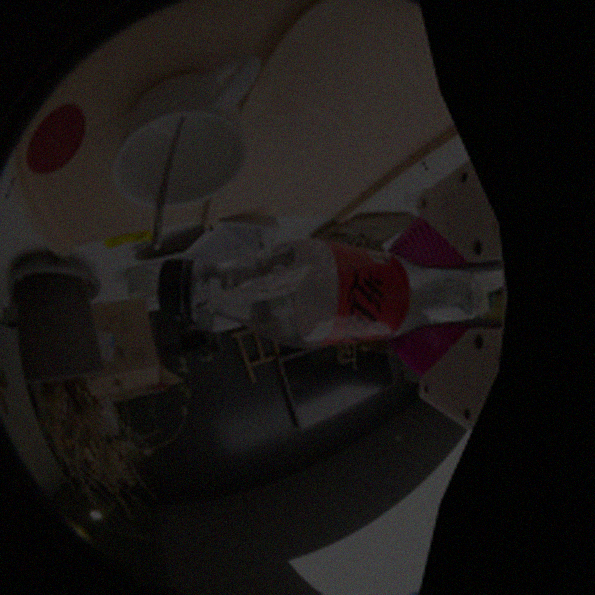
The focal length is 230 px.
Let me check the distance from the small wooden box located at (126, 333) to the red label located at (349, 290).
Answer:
approx 0.693 m
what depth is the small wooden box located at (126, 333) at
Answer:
Its depth is about 0.537 m.
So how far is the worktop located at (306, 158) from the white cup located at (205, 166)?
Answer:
Close to 0.160 m.
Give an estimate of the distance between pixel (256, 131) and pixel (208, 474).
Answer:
Somewhere around 2.894 m.
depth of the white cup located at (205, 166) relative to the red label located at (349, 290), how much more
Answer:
The white cup located at (205, 166) is farther by 0.054 m.
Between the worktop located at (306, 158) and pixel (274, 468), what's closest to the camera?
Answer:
The worktop located at (306, 158).
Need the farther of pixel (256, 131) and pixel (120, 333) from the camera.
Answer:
Pixel (120, 333) is further away.
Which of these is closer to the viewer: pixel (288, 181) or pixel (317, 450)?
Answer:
That's pixel (288, 181).
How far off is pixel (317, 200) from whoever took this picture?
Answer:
0.385 m, roughly.
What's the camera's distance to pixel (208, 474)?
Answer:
I'd say 1.863 m.
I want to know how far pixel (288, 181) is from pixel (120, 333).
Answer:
That's roughly 0.609 m.
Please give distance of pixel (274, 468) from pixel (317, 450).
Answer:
Roughly 0.574 m.
